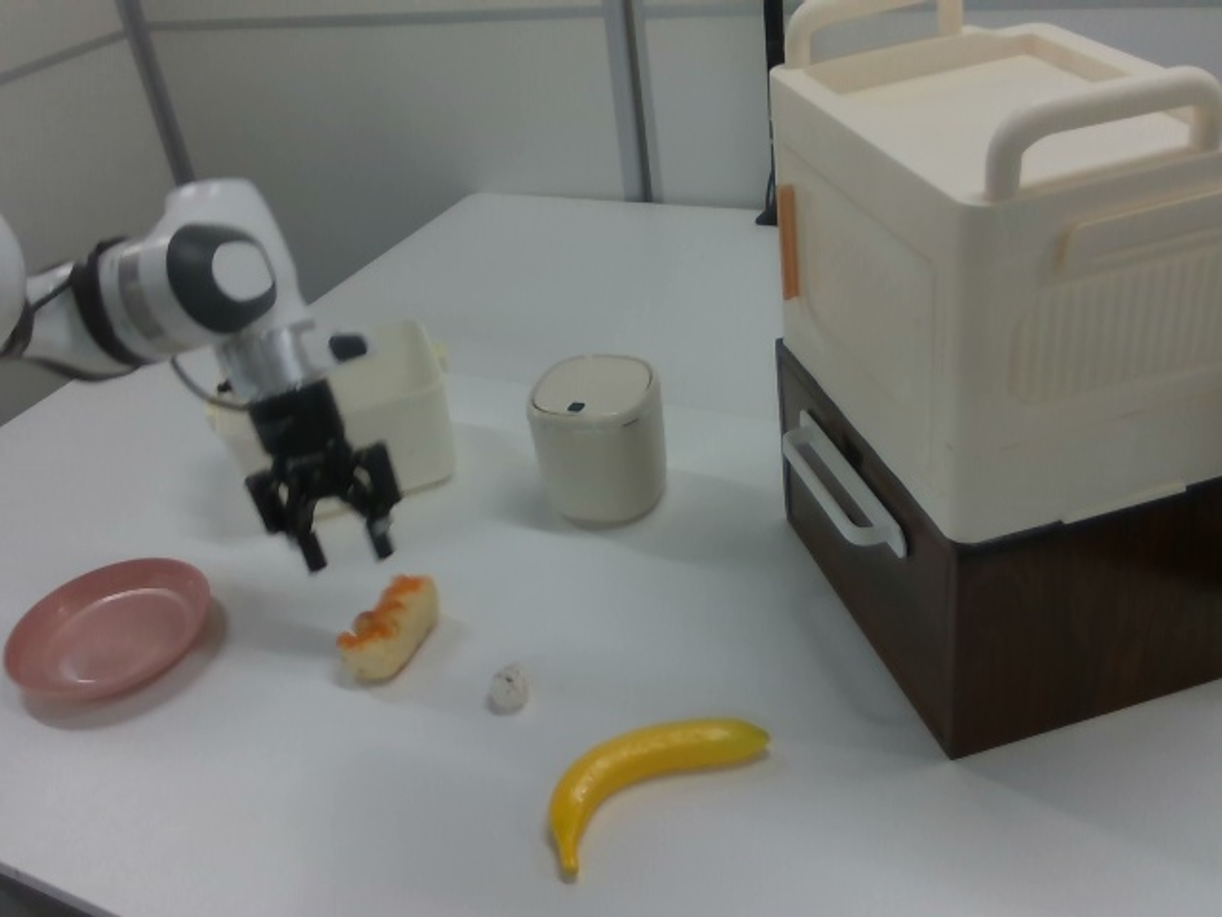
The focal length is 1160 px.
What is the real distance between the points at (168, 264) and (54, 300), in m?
0.104
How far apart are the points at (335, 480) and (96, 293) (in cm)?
24.7
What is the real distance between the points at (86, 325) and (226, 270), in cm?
11.5
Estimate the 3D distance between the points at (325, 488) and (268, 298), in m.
0.175
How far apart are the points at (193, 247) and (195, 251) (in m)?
0.004
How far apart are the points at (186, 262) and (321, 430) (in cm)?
19.3
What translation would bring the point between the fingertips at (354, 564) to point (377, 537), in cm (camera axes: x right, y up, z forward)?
2.6, 2.6, -2.8
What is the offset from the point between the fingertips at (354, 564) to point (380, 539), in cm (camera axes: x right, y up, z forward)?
3.0, 2.5, -2.8
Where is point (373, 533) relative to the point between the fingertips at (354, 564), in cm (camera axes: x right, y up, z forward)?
2.4, 3.0, -3.2
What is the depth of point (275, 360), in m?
0.971
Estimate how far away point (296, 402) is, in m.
0.987
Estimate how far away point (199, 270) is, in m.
0.871
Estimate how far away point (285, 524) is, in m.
1.059
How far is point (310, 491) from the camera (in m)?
1.031
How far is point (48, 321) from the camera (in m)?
0.880
